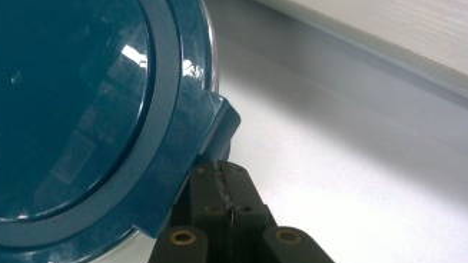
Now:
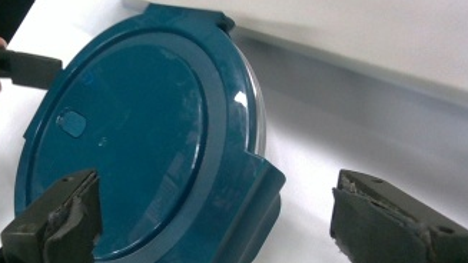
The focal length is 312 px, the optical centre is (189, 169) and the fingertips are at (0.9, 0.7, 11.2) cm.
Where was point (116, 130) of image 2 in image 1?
[35, 62]
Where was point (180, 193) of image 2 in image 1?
[127, 139]
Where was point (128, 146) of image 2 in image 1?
[53, 82]
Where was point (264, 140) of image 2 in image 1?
[217, 78]
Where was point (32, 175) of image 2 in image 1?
out of view
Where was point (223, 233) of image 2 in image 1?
[183, 178]
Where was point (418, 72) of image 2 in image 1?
[347, 19]
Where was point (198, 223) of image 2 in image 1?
[151, 170]
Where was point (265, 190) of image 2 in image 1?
[222, 132]
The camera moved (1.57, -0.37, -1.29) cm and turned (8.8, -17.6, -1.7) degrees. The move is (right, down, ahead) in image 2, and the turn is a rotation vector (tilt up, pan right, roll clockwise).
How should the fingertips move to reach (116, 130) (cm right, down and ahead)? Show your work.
In image 1: (35, 62)
Lens distortion: small
Without the rotation = (35, 62) rotated by (-8.8, 17.6, 1.7) degrees = (147, 118)
Shift in x = 147 - 116 = 31 px
Pixels from centre = 147 - 189 = -42 px
Depth = (focal length * move right - pixels from centre * move ahead) / shift = (312 * 1.57 - (-42) * (-1.29)) / 31 = (489.84 - 54.18) / 31 = 435.66 / 31 = 14.1 cm
Right of the camera = (x - centre x) * depth / focal length = (116 - 189) * 14.1 / 312 = -3.3 cm
Down from the camera = (y - centre y) * depth / focal length = (130 - 169) * 14.1 / 312 = -1.8 cm
From the fingertips = (right, down, depth) - fingertips = (-3.3, -1.8, 14.1) - (0.9, 0.7, 11.2) = (-4.2, -2.5, 2.9) cm
Is that point where the fingertips would close? no
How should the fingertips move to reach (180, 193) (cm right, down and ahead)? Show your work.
In image 1: (127, 139)
Lens distortion: small
Without the rotation = (127, 139) rotated by (-8.8, 17.6, 1.7) degrees = (224, 187)
Shift in x = 224 - 180 = 44 px
Pixels from centre = 224 - 189 = 35 px
Depth = (focal length * move right - pixels from centre * move ahead) / shift = (312 * 1.57 - 35 * (-1.29)) / 44 = (489.84 - (-45.15)) / 44 = 534.99 / 44 = 12.2 cm
Right of the camera = (x - centre x) * depth / focal length = (180 - 189) * 12.2 / 312 = -0.4 cm
Down from the camera = (y - centre y) * depth / focal length = (193 - 169) * 12.2 / 312 = 0.9 cm
From the fingertips = (right, down, depth) - fingertips = (-0.4, 0.9, 12.2) - (0.9, 0.7, 11.2) = (-1.3, 0.2, 1.0) cm
Is that point where the fingertips would close? maybe
